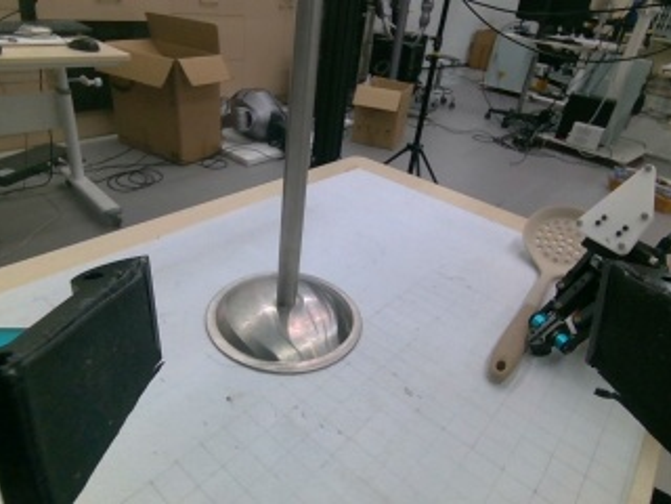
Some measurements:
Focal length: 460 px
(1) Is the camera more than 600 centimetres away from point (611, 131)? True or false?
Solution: false
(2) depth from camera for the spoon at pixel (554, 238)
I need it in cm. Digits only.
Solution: 60.4
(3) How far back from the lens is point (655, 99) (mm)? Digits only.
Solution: 3665
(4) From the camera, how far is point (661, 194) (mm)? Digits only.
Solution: 2687
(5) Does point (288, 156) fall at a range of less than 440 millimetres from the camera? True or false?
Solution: true
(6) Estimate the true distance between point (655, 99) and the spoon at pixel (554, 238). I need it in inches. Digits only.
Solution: 157.4
